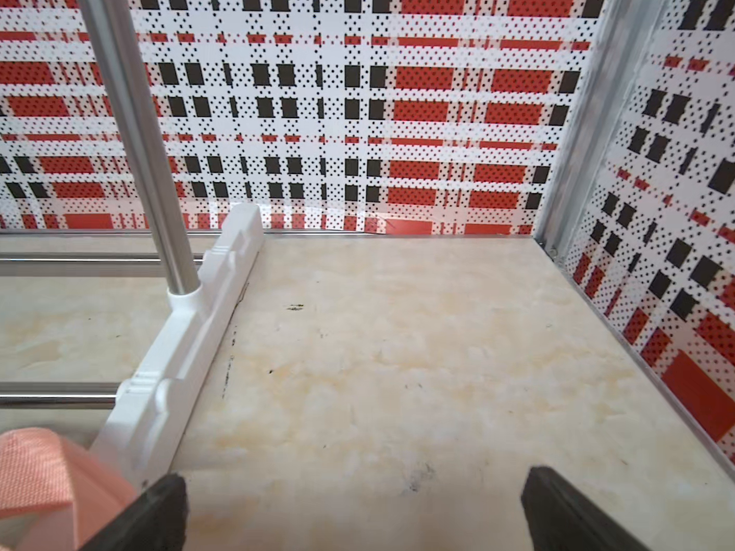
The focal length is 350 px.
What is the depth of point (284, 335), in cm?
32.4
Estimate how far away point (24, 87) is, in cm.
42.5
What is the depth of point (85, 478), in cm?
14.5
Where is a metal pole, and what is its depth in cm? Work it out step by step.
Location: (153, 159)
Endpoints: (124, 147), (161, 135)
Span in pixels = √((161 − 124)² + (147 − 135)²) = 39 px
True span ≈ 2.2 cm
Distance from the camera = focal length × true span / span in pixels = 350 × 2.2 / 39 = 19.7 cm
